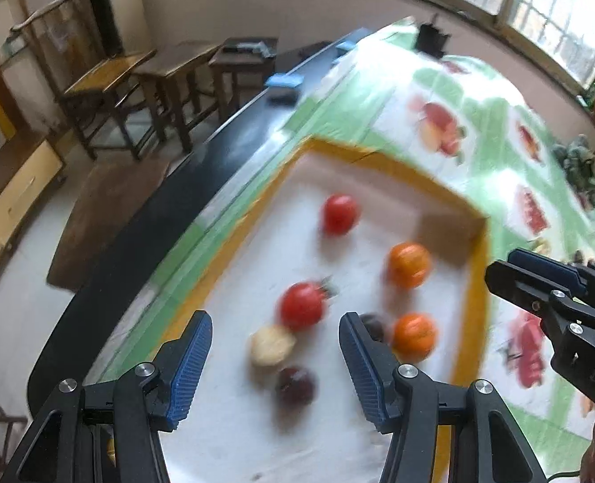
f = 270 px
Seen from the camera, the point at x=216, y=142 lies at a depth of 27.2 centimeters.
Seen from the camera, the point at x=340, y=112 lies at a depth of 28.1 centimeters.
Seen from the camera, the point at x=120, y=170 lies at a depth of 60.5 centimeters.
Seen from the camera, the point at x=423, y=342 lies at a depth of 16.4 centimeters.
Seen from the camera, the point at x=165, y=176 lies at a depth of 61.5 centimeters.
